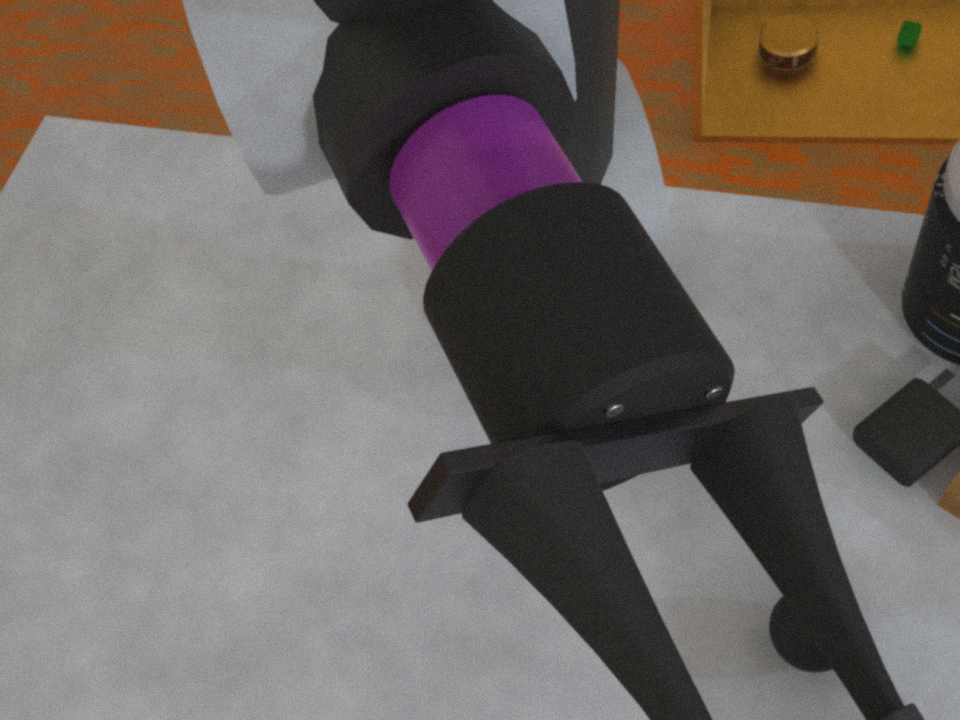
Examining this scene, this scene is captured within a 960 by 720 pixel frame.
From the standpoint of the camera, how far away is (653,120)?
64.85 inches

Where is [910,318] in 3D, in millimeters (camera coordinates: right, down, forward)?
(250, -24, 641)

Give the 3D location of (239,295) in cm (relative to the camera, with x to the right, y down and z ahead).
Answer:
(-16.3, -4.4, 74.8)

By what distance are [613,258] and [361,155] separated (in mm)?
86

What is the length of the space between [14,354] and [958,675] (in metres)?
0.616

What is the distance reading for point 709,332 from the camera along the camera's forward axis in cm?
28.1

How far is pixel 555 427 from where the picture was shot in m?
0.266

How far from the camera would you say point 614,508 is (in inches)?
24.75

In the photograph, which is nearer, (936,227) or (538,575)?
(538,575)

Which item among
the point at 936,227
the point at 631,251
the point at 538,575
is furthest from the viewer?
the point at 936,227

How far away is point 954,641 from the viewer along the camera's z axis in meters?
0.563

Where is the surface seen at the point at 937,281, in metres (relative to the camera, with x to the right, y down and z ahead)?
(0.245, -0.042, 0.591)

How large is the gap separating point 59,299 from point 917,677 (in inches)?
23.39

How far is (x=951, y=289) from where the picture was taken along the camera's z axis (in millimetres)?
584

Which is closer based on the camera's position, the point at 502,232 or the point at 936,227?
the point at 502,232

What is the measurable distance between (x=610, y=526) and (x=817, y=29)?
5.056ft

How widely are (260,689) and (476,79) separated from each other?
16.27 inches

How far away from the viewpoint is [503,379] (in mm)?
276

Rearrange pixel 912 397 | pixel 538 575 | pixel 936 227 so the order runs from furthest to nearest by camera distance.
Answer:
pixel 912 397, pixel 936 227, pixel 538 575

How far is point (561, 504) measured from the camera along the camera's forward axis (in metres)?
0.247

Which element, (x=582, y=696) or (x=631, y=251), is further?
(x=582, y=696)

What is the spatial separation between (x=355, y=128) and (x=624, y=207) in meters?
0.081

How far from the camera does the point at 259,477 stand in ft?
2.219
